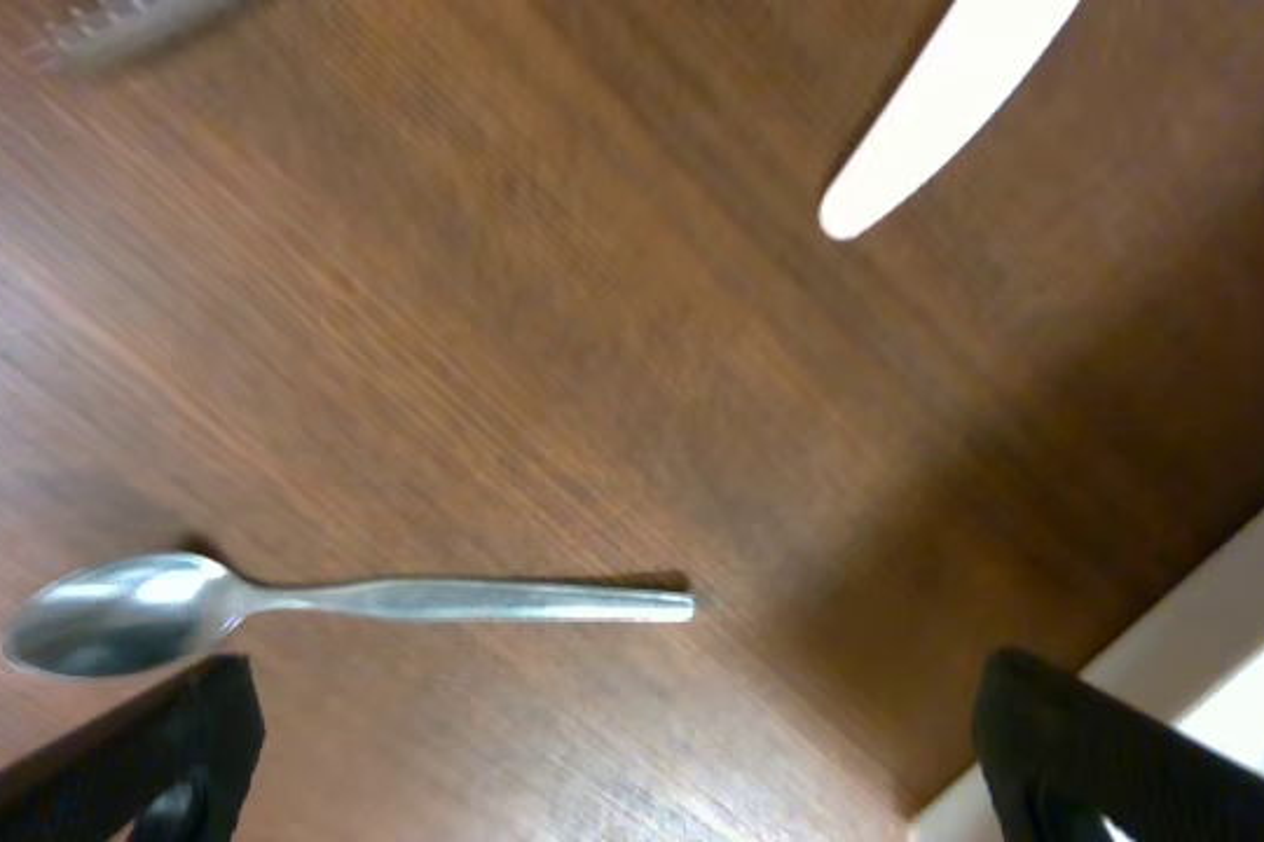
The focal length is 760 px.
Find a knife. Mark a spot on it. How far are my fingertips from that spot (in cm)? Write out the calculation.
Where the fingertips would meet: at (615, 691), depth ≈ 9.5 cm
Knife: at (991, 36), depth ≈ 15.4 cm
Forward = object depth - fingertip depth = 15.4 - 9.5 = 5.9 cm
Right of the fingertips ≈ 7.6 cm
Down from the fingertips ≈ -11.3 cm
Total distance = √(forward² + right² + down²) = √(5.9² + 7.6² + (-11.3)²) = 14.8 cm
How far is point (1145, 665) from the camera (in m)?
0.16
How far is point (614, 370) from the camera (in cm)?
16.4
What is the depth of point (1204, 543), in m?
0.18
